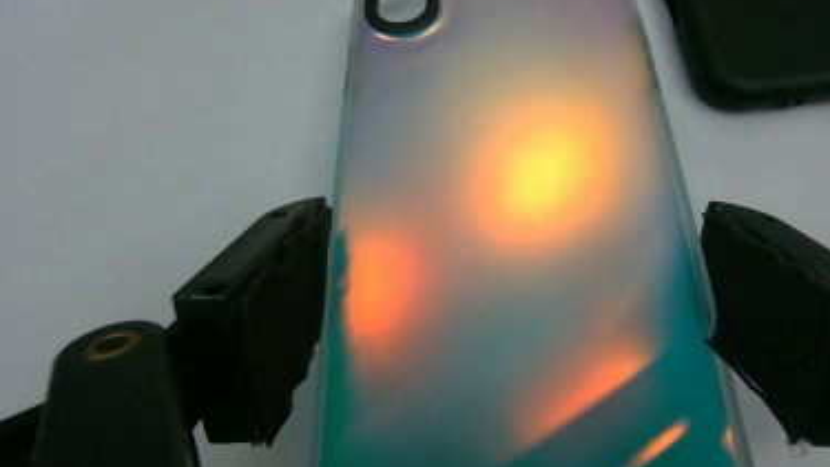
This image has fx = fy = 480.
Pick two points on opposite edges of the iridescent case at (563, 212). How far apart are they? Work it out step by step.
Physical size ≈ 6.4 cm
Edge pixels: (337, 212), (685, 212)
Size in pixels = 685 − 337 = 348 px
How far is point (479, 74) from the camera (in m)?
0.100
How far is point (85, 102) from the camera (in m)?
0.151
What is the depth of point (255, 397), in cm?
6.6
